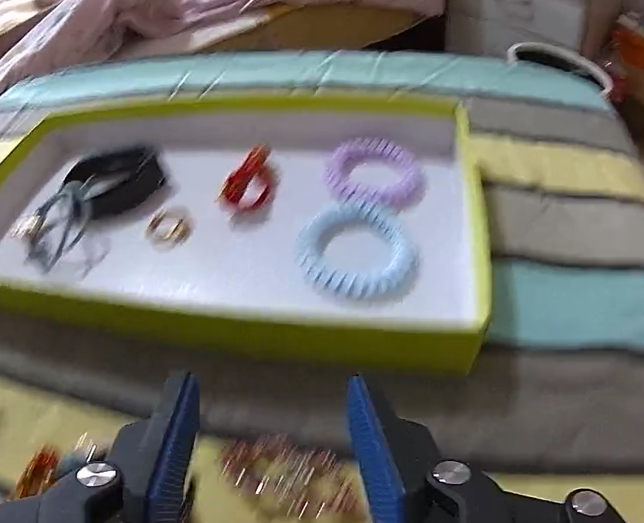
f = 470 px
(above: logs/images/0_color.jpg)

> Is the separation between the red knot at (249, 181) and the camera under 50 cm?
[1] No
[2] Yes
2
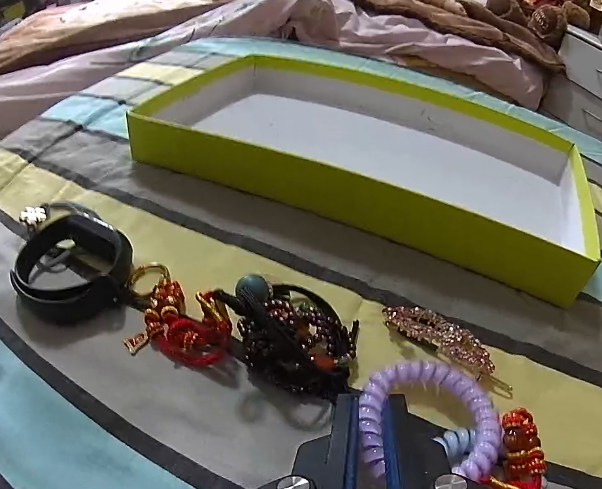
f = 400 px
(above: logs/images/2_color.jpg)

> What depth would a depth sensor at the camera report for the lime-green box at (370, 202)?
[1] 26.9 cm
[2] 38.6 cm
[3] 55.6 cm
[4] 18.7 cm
4
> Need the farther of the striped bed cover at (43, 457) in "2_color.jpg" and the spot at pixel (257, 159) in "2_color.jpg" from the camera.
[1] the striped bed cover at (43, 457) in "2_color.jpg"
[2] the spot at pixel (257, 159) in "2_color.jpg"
2
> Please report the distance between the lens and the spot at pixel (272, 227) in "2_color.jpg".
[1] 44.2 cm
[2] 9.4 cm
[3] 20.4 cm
3
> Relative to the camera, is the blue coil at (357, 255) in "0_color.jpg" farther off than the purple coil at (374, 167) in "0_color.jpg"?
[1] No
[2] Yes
1
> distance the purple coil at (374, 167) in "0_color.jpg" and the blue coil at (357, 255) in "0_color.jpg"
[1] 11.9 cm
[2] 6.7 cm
2
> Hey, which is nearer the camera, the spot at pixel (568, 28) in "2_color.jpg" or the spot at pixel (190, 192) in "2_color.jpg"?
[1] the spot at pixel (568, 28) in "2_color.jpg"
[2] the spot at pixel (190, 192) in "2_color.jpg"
2
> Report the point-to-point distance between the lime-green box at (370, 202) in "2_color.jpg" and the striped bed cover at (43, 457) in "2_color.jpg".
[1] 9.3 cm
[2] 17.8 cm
2
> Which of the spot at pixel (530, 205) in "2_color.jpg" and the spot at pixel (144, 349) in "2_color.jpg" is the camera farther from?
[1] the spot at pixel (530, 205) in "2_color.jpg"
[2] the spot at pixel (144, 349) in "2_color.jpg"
1
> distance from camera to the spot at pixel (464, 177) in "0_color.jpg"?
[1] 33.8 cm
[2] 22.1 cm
2
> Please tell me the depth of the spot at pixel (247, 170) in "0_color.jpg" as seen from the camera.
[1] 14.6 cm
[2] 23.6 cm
2
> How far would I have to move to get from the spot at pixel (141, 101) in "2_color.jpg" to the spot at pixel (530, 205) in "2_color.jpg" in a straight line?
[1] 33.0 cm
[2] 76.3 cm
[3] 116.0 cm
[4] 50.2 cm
1
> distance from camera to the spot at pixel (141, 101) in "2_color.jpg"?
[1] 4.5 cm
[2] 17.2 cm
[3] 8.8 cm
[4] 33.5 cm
4
